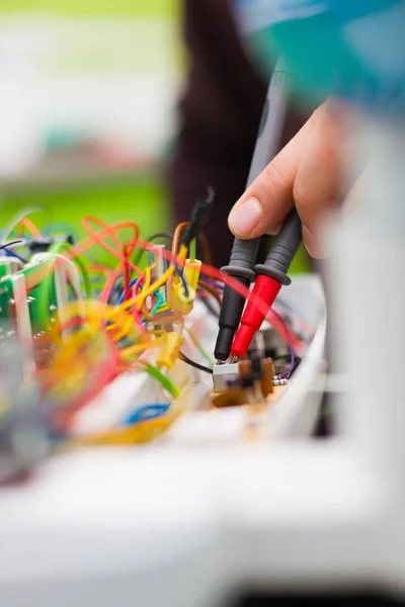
The scene depth at the black test lead cable @ (252, 245) is 48.0 centimeters.
The distance between the lens and the red wire @ (205, 270) is 49.9 centimeters.
The camera is separated from the red test lead cable @ (268, 281) by 47.1 centimeters.
Pixel (238, 475) and pixel (240, 397) differ in depth, and the closer of them is pixel (238, 475).
The scene depth at pixel (252, 372) is 44.1 centimeters.
